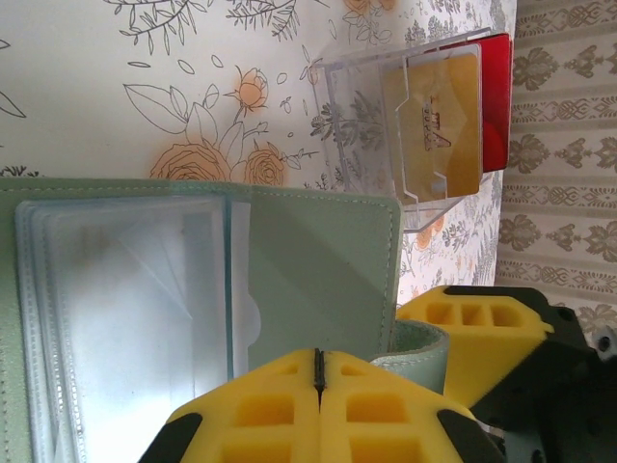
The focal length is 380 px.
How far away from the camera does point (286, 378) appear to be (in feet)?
0.25

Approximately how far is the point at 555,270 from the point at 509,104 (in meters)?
0.53

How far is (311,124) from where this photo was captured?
20.7cm

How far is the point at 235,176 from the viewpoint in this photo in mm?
168

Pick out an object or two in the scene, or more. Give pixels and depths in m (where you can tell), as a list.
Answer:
- red card [497, 96]: 0.235 m
- orange-yellow card [434, 116]: 0.224 m
- clear tray [371, 116]

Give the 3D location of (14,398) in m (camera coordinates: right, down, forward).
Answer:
(-0.086, 0.048, 0.108)

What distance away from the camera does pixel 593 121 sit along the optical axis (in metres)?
0.59

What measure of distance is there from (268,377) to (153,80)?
11.2 cm

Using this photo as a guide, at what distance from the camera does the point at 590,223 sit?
60.8 centimetres

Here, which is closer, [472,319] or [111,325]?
[111,325]

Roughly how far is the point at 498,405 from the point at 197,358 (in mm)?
128

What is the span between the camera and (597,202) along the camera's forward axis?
1.965 ft

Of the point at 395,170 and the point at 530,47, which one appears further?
the point at 530,47

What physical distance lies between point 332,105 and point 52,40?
0.468 ft

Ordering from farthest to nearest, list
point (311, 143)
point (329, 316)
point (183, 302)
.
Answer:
point (311, 143), point (183, 302), point (329, 316)

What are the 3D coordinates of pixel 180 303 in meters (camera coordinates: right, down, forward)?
(-0.051, 0.028, 0.146)

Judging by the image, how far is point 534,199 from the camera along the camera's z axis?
653 mm

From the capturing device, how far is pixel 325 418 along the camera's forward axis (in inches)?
2.37
